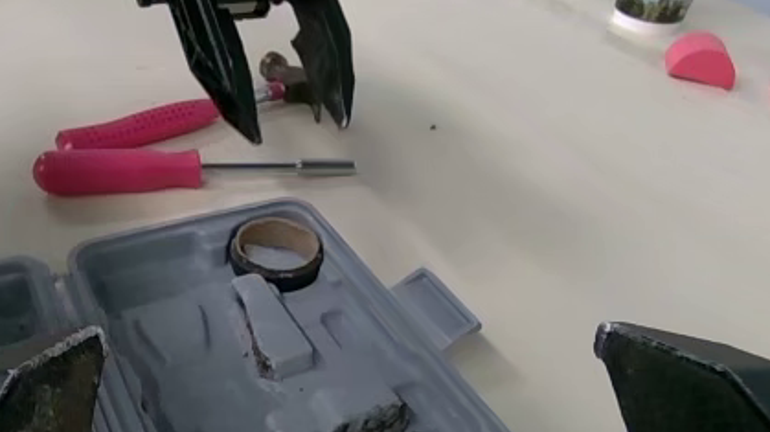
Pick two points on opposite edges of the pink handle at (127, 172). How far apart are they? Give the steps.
Actual size ≈ 8.6 cm
Endpoints: (33, 172), (201, 172)
Size in the image = 201 - 33 = 168 px
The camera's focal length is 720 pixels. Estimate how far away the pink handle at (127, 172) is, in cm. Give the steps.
Distance = focal length * actual size / size in the image = 720 * 8.6 / 168 = 36.9 cm
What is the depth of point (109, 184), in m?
0.373
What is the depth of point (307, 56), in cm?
37.1
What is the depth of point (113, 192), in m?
0.377
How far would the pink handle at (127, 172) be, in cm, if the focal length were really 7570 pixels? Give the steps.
Distance = focal length * actual size / size in the image = 7570 * 8.6 / 168 = 387.5 cm
